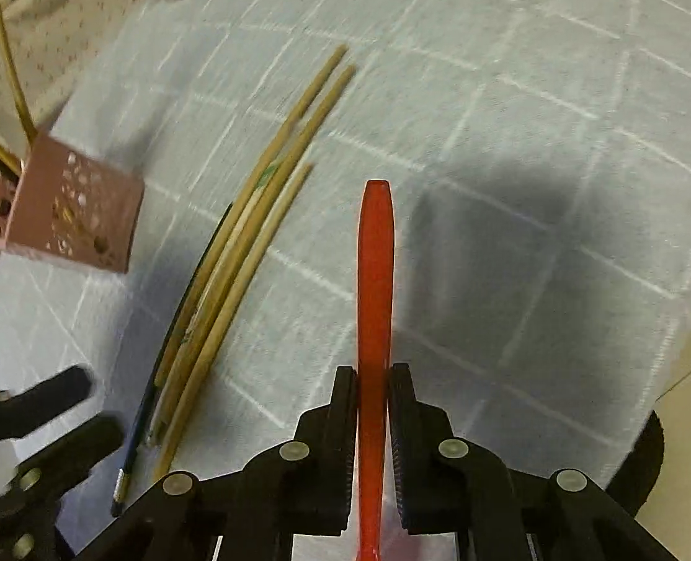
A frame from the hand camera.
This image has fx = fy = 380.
<question>Give the depth of pixel (521, 200) relative to the camera.</question>
<answer>about 6.6 inches</answer>
<question>Would pixel (504, 259) be farther from the viewpoint than pixel (267, 287)? (Y/N)</question>
<answer>N</answer>
<question>What depth would a depth sensor at the camera report for pixel (273, 355)?</question>
<answer>about 7.7 inches</answer>
<question>How much more distant from the viewpoint is pixel (147, 182) than pixel (614, 67)?</question>
<answer>about 3.9 inches</answer>
<question>Need depth of pixel (65, 421) from the camera.</question>
<answer>about 10.1 inches</answer>
<question>From pixel (273, 355), how far is pixel (267, 287)?</question>
<answer>about 1.4 inches</answer>
